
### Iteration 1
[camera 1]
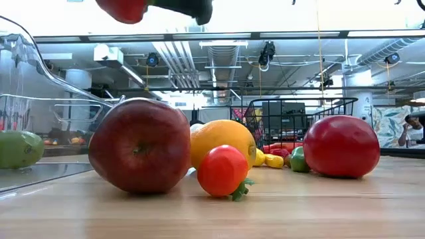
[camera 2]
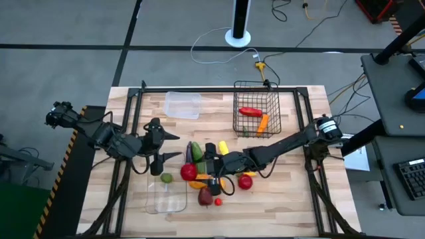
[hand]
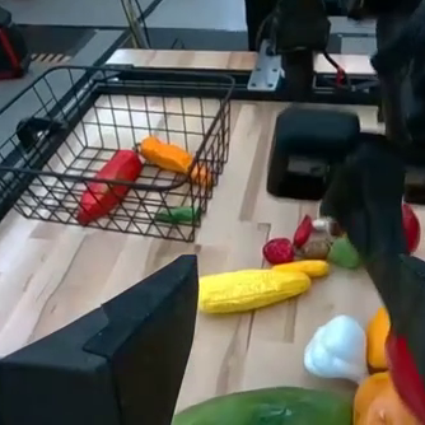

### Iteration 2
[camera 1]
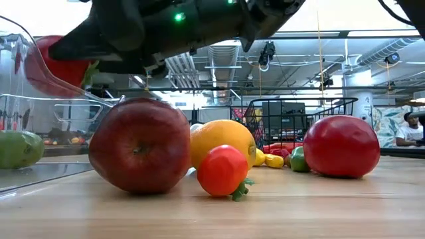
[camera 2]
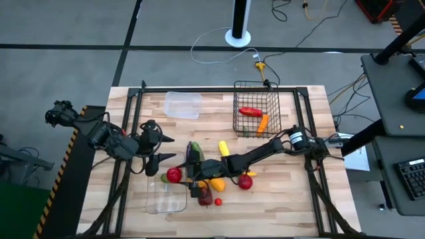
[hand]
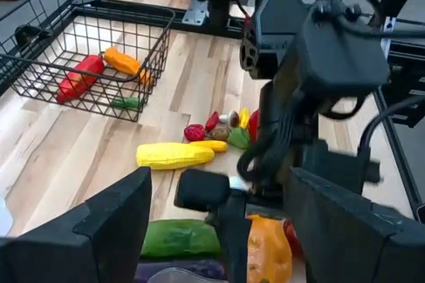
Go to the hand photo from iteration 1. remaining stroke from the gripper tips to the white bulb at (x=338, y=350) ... 18.8 cm
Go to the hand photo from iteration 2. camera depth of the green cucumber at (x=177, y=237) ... 34.2 cm
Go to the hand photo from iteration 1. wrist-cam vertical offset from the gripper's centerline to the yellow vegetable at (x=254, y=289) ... down by 17.3 cm
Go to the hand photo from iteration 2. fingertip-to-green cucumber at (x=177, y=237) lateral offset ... left by 3.0 cm
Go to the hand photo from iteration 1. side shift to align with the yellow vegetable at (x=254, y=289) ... left by 1.7 cm
